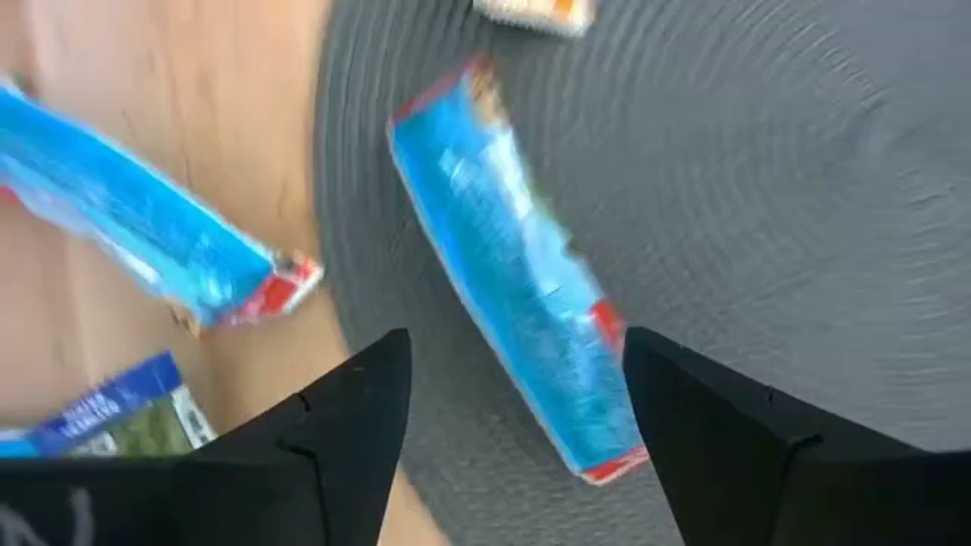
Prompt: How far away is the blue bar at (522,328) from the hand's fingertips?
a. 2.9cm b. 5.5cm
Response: a.

